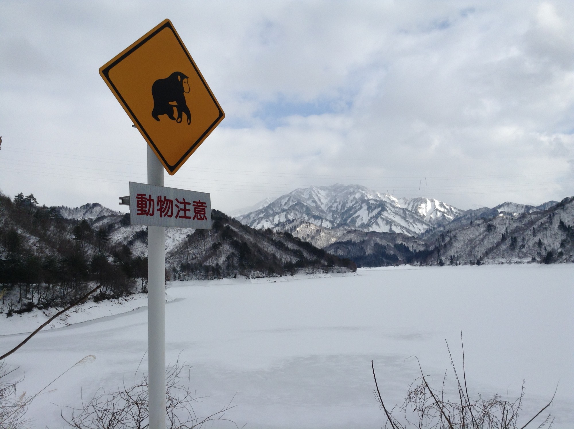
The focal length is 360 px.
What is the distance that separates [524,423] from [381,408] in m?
2.15

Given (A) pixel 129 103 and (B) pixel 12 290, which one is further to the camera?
(B) pixel 12 290

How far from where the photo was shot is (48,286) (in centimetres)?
2264

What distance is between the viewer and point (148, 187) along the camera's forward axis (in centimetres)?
165

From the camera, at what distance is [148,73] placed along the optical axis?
1.74 meters

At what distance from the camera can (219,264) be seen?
7750 centimetres

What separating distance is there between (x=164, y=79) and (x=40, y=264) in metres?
24.8

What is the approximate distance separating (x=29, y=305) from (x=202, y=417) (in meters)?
19.0

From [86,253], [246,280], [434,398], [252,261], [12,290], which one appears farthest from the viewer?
[252,261]

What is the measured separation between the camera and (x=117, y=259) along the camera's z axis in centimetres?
3506

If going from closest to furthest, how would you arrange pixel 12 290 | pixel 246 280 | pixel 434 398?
pixel 434 398
pixel 12 290
pixel 246 280

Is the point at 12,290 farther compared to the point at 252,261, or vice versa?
the point at 252,261

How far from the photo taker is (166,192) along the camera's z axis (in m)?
1.74

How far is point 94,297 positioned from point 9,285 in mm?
5753

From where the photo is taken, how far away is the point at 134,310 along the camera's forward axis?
2723cm

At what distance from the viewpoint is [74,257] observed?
26641mm

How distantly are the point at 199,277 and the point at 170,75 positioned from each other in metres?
72.2

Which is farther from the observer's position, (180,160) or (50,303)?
(50,303)

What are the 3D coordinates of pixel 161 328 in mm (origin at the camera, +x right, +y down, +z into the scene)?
(-575, 521, 1671)

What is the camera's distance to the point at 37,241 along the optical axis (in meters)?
29.0

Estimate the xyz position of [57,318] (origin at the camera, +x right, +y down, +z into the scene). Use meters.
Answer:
(-12.02, 5.46, 19.14)

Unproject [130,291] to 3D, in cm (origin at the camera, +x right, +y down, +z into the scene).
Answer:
(-1416, 690, 3294)

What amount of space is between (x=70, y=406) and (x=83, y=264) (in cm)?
2321
